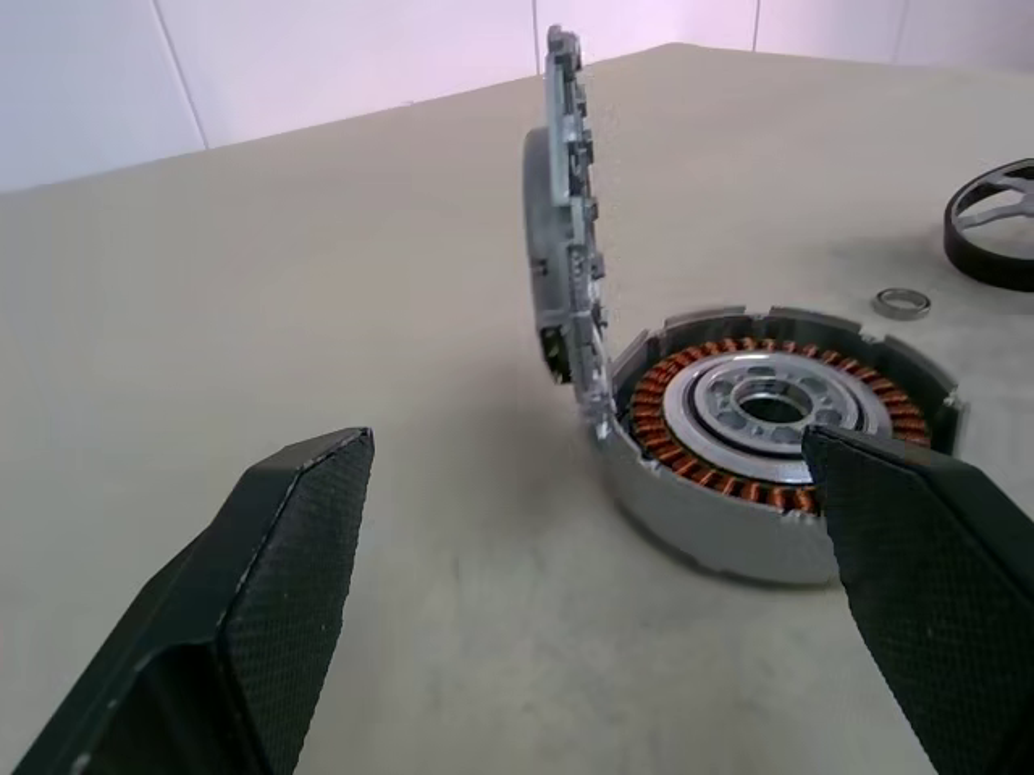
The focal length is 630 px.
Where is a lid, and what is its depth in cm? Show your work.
Location: (566, 259)
Opposite edges: (527, 236), (593, 230)
Size in pixels = √((593 - 527)² + (236 - 230)²) = 66 px
Physical size ≈ 1.2 cm
Depth = focal length · physical size / size in pixels = 630 · 1.2 / 66 = 11.5 cm
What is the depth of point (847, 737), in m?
0.103
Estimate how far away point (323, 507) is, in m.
0.078
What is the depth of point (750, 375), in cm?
16.8
